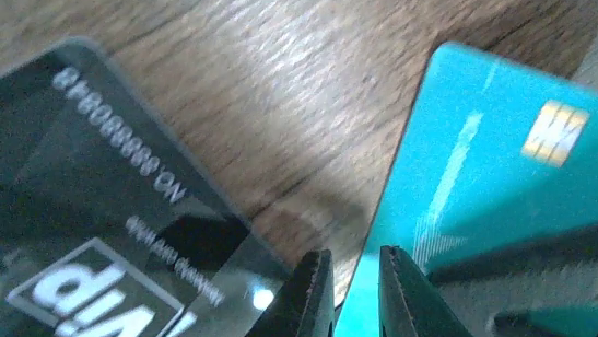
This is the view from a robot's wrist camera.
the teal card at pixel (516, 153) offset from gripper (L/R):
32 millimeters right
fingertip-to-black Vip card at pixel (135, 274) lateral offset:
39 millimeters left
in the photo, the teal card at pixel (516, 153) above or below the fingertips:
above
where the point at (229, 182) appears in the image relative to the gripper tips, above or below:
above
